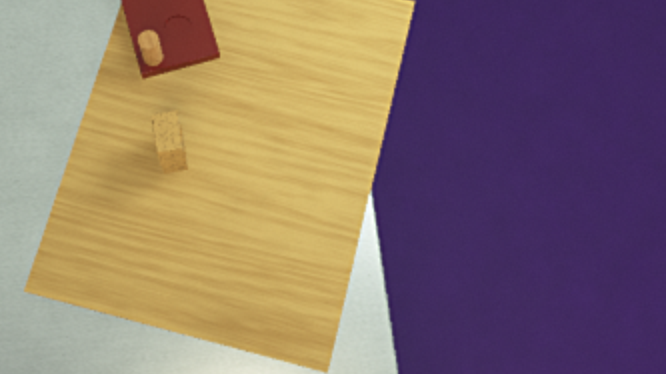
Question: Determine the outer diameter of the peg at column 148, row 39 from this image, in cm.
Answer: 2.1

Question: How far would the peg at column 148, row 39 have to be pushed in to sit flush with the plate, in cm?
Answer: 4.7

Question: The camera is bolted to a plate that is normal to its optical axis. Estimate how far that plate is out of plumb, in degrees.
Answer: 75

